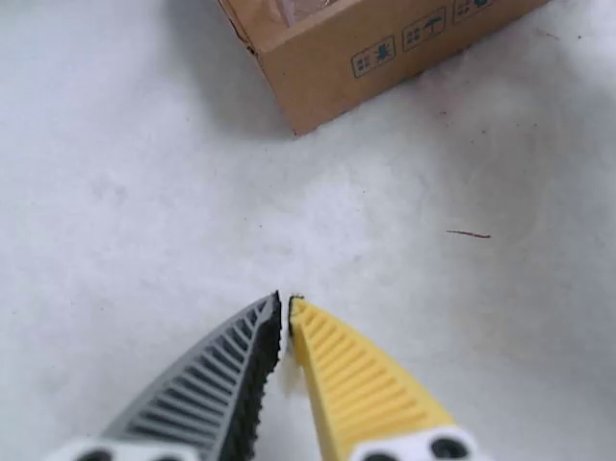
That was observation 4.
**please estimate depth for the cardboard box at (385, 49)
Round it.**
16 cm

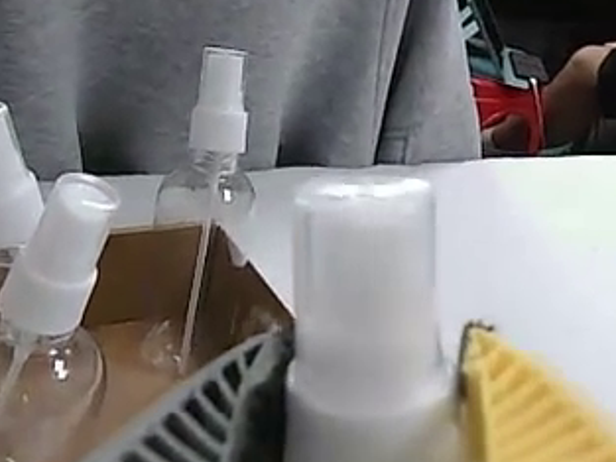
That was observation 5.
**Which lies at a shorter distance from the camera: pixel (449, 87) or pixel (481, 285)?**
pixel (481, 285)

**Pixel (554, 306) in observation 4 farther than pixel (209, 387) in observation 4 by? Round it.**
5 cm

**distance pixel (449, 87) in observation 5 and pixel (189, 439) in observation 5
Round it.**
60 cm

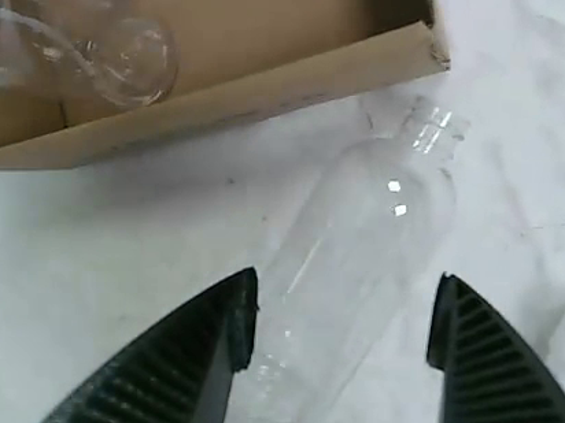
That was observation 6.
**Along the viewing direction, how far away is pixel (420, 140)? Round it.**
21 cm

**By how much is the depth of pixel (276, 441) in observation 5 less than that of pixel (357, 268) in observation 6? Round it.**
10 cm

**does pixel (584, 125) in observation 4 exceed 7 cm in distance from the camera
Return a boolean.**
true

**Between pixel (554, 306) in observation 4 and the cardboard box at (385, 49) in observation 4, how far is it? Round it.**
11 cm

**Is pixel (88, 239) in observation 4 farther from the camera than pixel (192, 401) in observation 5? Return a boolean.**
true

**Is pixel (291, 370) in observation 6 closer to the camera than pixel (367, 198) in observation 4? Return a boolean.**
false

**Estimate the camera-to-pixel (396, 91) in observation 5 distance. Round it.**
66 cm

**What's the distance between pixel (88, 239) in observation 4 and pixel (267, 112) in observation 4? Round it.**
10 cm

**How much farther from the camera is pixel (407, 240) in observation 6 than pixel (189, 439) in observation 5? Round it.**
11 cm

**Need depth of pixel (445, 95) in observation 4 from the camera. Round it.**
18 cm

